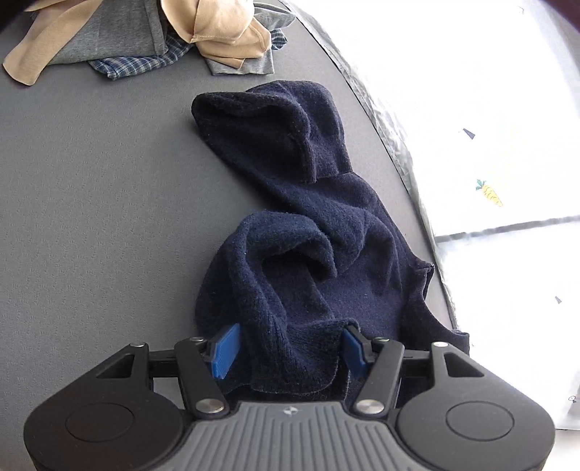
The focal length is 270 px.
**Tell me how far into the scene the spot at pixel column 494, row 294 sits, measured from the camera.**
49.9 centimeters

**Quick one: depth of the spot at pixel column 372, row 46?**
37.6 centimeters

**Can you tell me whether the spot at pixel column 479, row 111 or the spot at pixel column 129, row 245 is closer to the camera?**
the spot at pixel column 129, row 245

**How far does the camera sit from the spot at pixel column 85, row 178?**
16.7 centimeters

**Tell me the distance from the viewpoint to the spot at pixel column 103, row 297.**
17.2 centimeters

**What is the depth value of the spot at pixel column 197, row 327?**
21.8 centimeters

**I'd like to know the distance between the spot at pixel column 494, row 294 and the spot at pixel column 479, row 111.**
40.7 centimeters

